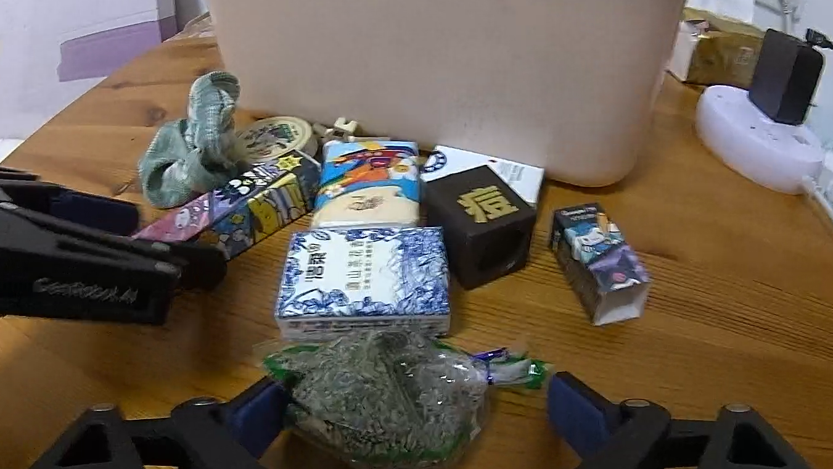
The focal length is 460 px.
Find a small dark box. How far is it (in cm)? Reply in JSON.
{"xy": [487, 223], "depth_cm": 17.7}
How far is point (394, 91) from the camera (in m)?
0.232
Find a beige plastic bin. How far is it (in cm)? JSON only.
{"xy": [511, 45], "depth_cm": 18.9}
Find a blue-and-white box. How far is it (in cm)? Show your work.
Pixel: (353, 279)
Opposite edges: (280, 286), (447, 278)
Size in pixels = sqrt((447 - 280)^2 + (286 - 278)^2) = 167 px
Actual size ≈ 6.4 cm
Depth = focal length * actual size / size in pixels = 460 * 6.4 / 167 = 17.6 cm
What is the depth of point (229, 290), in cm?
19.7
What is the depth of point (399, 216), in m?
0.196
